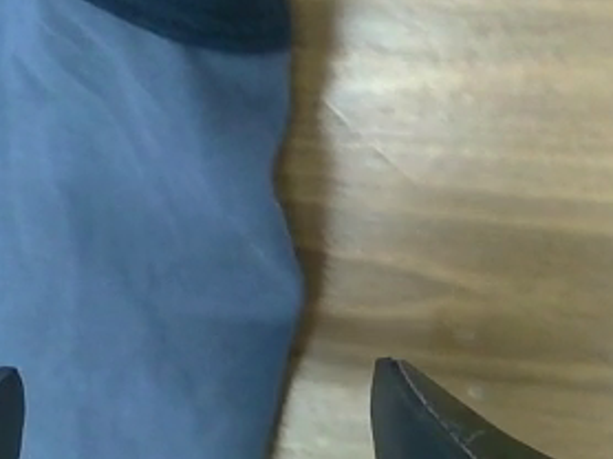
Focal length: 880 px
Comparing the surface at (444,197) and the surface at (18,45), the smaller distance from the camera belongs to the surface at (444,197).
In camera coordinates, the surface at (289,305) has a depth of 17.1 centimetres.
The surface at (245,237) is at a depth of 17.2 centimetres.
